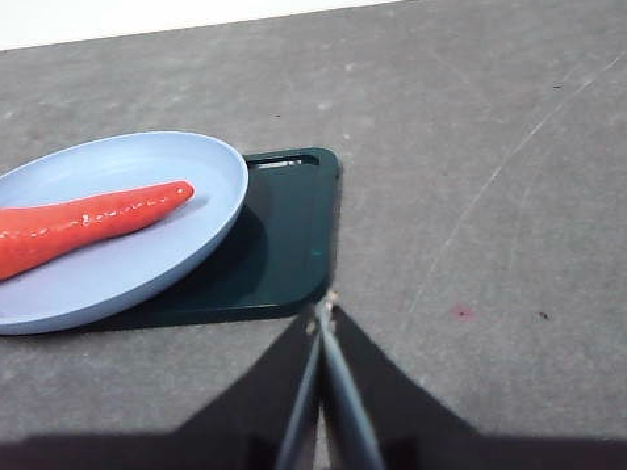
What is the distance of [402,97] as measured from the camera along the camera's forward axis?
19.29 inches

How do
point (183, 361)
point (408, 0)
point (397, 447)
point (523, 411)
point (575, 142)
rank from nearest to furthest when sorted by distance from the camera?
point (397, 447) → point (523, 411) → point (183, 361) → point (575, 142) → point (408, 0)

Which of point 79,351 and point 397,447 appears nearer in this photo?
point 397,447

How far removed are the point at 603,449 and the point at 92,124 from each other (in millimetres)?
558

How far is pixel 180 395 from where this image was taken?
27.8cm

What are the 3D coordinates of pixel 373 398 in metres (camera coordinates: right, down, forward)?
(0.009, 0.024, 0.090)

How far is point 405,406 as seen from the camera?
0.287ft

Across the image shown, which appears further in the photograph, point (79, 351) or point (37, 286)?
point (37, 286)

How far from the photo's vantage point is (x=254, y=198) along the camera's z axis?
1.292ft

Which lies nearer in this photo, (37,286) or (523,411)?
(523,411)

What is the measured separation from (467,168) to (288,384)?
0.320 m

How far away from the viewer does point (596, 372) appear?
25.0 centimetres

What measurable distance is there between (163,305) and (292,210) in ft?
0.331

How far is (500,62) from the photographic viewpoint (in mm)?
516

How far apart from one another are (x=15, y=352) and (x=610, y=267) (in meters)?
0.308

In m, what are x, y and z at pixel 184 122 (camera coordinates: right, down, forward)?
(-0.114, -0.099, 0.521)

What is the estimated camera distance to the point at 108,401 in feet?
0.924

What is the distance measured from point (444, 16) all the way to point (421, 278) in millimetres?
428

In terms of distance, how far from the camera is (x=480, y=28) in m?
0.591

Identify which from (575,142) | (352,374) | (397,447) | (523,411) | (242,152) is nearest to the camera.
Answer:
(397,447)

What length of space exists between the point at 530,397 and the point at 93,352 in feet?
0.690

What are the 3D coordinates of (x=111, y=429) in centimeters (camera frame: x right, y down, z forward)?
(-8.9, 8.6, 26.9)

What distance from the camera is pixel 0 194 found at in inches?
15.92
